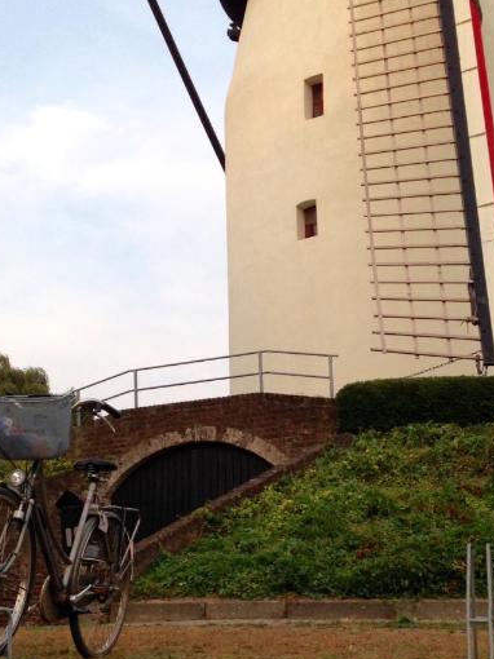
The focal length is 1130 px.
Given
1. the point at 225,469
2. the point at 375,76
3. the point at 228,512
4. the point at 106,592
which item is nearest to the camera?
the point at 106,592

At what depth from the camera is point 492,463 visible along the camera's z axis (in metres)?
15.0

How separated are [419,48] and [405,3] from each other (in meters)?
1.03

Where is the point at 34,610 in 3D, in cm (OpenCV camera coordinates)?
(-238, 315, 1237)

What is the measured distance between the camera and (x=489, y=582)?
5343mm

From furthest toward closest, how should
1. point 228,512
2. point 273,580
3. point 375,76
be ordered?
point 375,76, point 228,512, point 273,580

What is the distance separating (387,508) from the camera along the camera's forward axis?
13655 mm

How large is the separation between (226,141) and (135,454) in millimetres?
9049

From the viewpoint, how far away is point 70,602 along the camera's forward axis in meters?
6.73

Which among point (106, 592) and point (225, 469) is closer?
point (106, 592)

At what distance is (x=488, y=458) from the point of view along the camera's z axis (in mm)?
15128

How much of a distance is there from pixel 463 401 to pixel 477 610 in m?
6.81

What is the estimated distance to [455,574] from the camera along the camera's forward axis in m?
11.8

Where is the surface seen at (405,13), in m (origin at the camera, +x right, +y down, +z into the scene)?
(3.06, -6.10, 22.41)

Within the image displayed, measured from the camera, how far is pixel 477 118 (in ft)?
68.8

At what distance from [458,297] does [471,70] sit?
4.28 m

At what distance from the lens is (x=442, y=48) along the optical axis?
2158 centimetres

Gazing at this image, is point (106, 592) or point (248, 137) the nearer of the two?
point (106, 592)

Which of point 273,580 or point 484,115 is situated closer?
point 273,580

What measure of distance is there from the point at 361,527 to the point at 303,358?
8.83m

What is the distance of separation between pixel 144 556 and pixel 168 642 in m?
4.80

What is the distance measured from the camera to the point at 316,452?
16559mm

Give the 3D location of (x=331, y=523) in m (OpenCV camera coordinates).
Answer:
(1.01, 2.32, 13.33)
